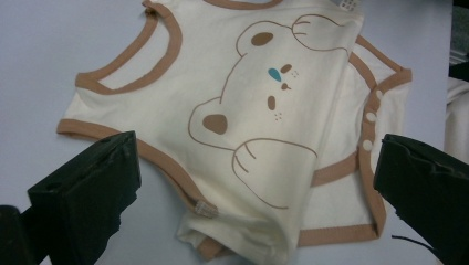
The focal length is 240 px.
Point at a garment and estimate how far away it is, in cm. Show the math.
Location: (225, 103)
Endpoints: (75, 95), (334, 140)
Apparent span = sqrt((334 - 75)**2 + (140 - 95)**2) = 263 px
Real span ~ 22.9 cm
Depth = focal length * real span / apparent span = 240 * 22.9 / 263 = 20.9 cm
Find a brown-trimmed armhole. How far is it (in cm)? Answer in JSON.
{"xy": [86, 81], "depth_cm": 22.1}
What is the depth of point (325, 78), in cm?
22.6
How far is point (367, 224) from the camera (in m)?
0.168
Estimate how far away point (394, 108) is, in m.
0.212
